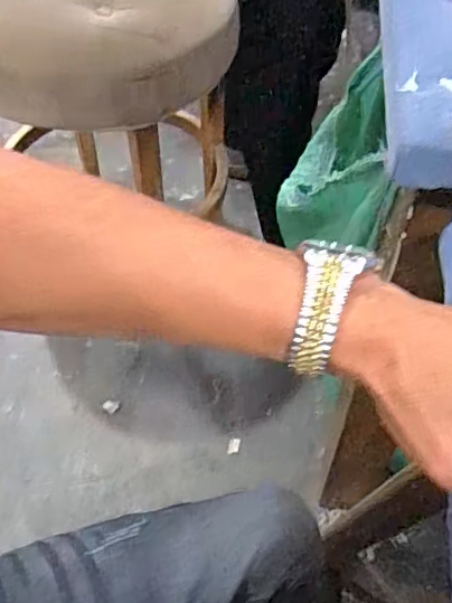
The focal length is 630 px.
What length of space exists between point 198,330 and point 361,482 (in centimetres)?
81.8

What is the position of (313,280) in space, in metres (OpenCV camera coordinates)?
(0.038, -0.009, 0.264)

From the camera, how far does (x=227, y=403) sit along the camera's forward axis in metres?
1.158

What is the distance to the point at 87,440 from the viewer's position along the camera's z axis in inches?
45.27

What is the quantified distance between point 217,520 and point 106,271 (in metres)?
0.336

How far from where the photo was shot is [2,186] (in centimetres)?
26.6

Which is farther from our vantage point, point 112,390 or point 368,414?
point 112,390

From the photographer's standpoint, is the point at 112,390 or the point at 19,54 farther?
the point at 112,390

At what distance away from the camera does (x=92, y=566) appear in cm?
48.7

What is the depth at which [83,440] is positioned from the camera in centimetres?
115.0

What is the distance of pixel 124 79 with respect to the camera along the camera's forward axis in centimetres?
89.0

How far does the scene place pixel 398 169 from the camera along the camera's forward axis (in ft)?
1.431

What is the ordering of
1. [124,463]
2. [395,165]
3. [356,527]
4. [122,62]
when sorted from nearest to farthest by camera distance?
[395,165]
[122,62]
[356,527]
[124,463]

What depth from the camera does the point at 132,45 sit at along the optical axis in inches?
34.08

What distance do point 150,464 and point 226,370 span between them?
0.218 m

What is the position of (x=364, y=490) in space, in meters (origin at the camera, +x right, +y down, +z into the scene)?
(0.228, 0.312, 1.001)

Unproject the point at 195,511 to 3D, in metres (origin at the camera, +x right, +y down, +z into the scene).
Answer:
(-0.026, 0.184, 0.541)

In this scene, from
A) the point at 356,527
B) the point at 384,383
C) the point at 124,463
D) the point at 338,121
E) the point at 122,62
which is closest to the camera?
the point at 384,383

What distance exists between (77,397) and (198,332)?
3.127 ft

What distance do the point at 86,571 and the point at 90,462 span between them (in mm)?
671

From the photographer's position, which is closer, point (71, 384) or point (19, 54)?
point (19, 54)

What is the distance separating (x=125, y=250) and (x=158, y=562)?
32.4 cm

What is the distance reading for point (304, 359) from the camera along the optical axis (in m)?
0.266
